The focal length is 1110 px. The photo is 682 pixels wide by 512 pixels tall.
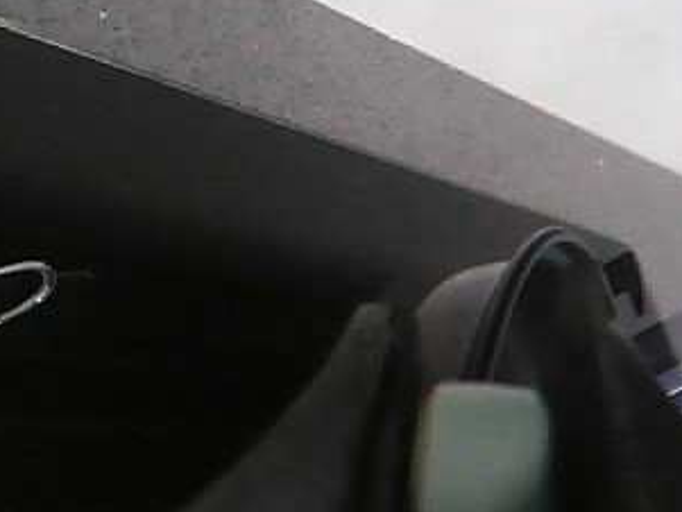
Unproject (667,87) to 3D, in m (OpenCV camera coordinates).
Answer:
(0.232, -0.119, 0.766)

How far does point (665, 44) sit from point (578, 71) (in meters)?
0.06

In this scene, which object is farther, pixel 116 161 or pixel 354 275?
pixel 354 275

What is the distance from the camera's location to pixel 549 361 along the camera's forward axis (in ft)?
0.39

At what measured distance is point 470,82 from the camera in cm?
70.6

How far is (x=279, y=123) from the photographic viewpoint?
53.4 cm

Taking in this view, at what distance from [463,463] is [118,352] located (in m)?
0.30

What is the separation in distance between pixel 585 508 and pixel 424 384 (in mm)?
26

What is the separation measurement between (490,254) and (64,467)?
0.31m

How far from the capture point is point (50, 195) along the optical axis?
1.351 feet

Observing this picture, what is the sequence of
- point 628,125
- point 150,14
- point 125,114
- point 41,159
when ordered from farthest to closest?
point 628,125
point 150,14
point 125,114
point 41,159

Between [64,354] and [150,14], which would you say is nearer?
[64,354]

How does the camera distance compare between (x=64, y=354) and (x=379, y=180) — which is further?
(x=379, y=180)

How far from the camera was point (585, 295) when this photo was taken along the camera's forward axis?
0.13 meters

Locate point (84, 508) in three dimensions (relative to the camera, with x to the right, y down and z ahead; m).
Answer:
(-0.074, 0.074, 0.355)

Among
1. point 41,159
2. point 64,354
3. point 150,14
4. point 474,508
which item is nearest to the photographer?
point 474,508

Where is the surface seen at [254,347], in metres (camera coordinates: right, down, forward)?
(-0.032, 0.035, 0.442)

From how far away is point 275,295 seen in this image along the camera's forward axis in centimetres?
46.9

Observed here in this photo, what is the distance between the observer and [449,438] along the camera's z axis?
0.10 m

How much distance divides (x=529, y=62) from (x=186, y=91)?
0.942ft

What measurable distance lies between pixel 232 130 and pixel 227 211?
48mm

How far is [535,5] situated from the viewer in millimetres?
651

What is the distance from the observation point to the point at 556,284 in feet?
0.45
